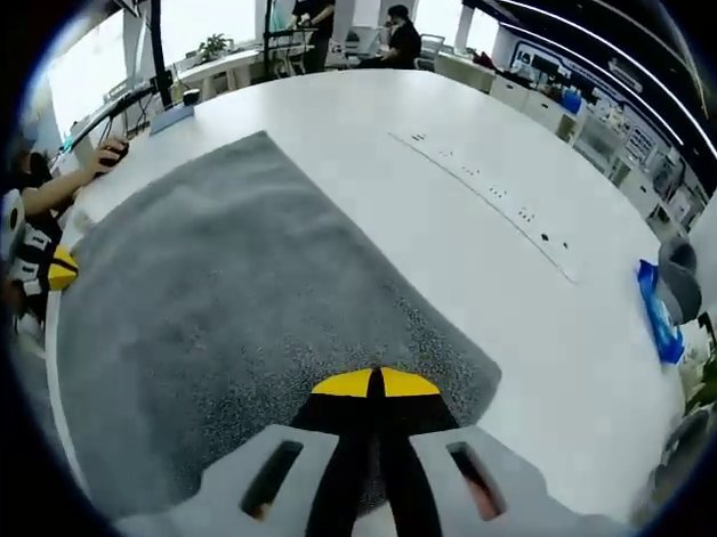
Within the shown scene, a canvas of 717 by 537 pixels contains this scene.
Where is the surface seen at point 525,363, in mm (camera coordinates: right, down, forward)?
(111, 65, 124)

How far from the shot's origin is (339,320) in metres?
0.13

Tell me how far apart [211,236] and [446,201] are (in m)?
0.20

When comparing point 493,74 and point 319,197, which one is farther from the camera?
point 493,74

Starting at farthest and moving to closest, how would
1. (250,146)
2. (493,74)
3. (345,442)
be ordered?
(493,74) → (250,146) → (345,442)

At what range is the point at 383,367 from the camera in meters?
0.12

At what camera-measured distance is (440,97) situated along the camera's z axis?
433 millimetres

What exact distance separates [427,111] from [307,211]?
1.102 ft

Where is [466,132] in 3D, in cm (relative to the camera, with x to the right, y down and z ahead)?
(17.0, -21.7, 31.3)

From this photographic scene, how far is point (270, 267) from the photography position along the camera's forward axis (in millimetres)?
151

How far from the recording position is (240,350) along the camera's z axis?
0.12m

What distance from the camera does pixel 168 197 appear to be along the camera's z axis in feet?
0.63

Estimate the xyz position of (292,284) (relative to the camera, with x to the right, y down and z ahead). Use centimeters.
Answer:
(-4.0, 1.0, 14.5)

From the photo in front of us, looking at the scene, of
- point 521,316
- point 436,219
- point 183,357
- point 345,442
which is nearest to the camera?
point 345,442

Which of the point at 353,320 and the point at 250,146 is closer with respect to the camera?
the point at 353,320

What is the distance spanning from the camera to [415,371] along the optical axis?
11.4 cm

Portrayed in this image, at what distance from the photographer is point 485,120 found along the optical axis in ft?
1.25

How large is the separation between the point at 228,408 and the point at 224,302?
6.5 cm

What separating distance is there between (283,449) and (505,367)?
0.13 m

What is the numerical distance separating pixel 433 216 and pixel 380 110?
0.844 ft

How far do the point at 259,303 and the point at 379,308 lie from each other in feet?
0.23

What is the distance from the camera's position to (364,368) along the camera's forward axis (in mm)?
115

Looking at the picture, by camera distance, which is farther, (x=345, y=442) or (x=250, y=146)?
(x=250, y=146)
